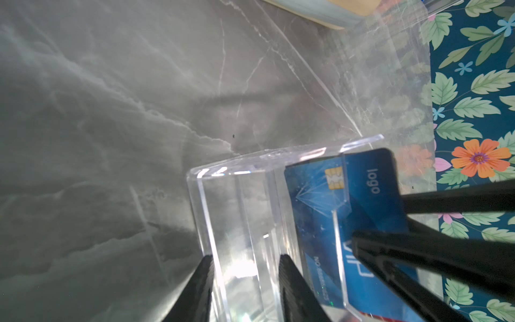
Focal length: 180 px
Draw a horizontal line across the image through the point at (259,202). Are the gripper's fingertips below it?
Yes.
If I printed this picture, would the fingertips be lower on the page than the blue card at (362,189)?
Yes.
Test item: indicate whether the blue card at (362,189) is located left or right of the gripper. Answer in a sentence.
Horizontally, the blue card at (362,189) is offset from the gripper to the right.
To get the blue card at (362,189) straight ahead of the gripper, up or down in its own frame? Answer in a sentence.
To aim directly at the blue card at (362,189), the end effector must shift, in its own frame, up.
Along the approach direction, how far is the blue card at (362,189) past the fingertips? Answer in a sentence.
Depth-wise, along the approach, the blue card at (362,189) lies in front of the fingers by 10 mm.
